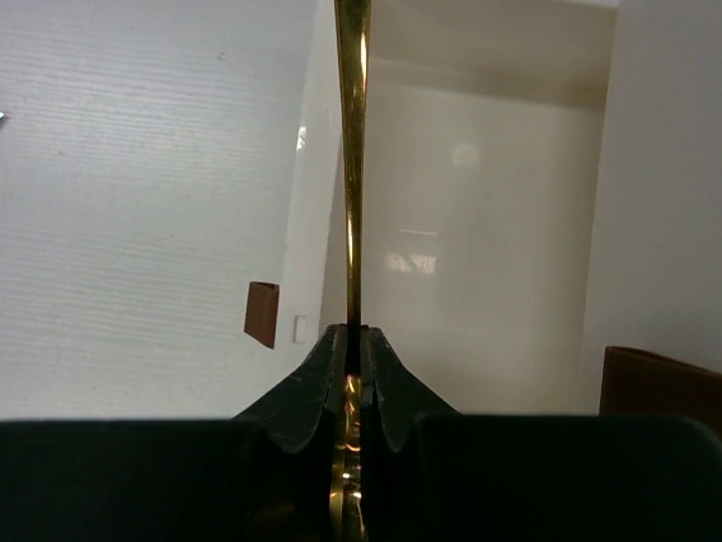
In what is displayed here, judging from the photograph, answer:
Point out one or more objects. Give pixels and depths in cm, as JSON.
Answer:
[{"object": "open cream drawer", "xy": [484, 283], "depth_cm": 23.0}, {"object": "brown handle", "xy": [262, 314], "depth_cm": 17.9}, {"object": "slim gold utensil", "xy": [354, 117], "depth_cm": 13.0}]

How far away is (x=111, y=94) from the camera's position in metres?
0.286

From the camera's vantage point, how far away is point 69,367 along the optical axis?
0.955 ft

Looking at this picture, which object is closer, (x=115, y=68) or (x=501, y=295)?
(x=501, y=295)

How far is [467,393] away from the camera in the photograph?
0.753 feet

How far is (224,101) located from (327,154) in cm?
16.5

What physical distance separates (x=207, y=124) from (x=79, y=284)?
12.1 cm

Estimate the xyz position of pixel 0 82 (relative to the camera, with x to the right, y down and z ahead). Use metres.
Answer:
(-0.206, -0.108, 0.279)

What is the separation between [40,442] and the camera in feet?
0.108

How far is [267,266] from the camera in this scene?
30.1 centimetres

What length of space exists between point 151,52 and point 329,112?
0.620ft

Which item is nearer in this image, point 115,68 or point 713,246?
point 713,246

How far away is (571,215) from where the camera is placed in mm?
230

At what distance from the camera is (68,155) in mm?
285

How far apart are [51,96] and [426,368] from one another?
0.851ft

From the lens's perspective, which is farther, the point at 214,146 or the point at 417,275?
the point at 214,146

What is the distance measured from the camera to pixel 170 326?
11.68 inches

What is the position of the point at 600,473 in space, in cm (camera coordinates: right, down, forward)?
(1.5, 1.3, 3.1)
